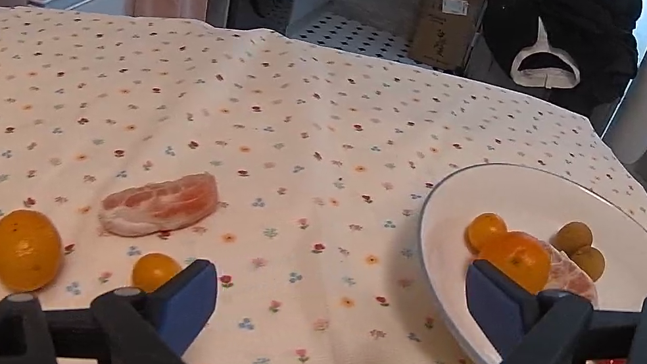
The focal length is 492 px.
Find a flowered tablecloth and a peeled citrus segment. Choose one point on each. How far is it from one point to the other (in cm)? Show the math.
Flowered tablecloth: pixel (283, 107), depth ≈ 39.5 cm
Peeled citrus segment: pixel (160, 202), depth ≈ 24.7 cm
Gap across the image ≈ 7.9 cm
Depth gap = 39.5 − 24.7 = 14.8 cm
Straight-line distance = √(gap across the image² + depth gap²) = √(7.9² + 14.8²) = 16.8 cm
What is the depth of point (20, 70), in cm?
34.4
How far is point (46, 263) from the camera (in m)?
0.195
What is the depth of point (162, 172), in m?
0.294
